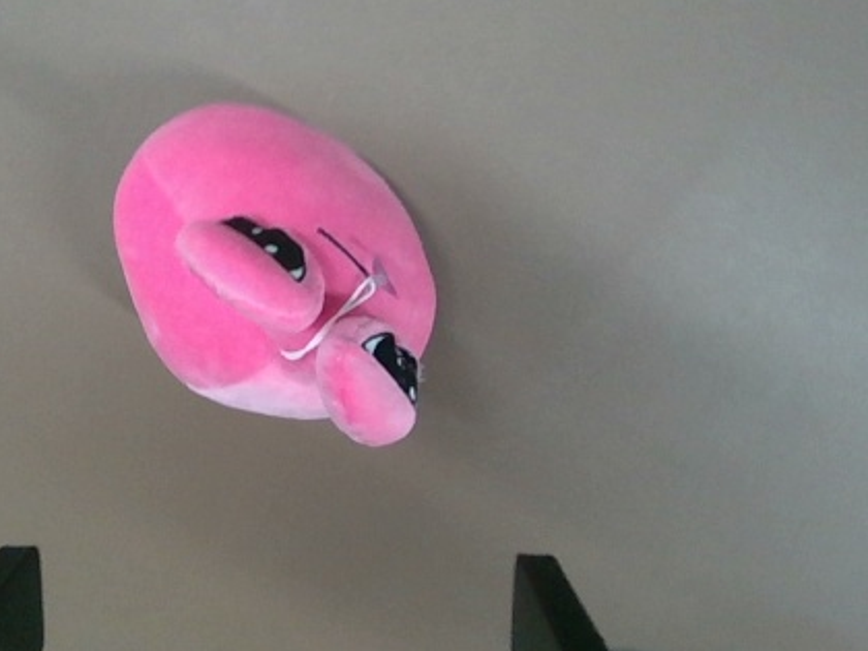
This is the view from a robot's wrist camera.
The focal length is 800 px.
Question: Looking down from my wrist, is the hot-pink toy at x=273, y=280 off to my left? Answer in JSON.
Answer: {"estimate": true}

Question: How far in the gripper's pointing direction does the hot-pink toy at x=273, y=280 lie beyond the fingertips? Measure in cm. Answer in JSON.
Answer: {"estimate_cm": 14.4}

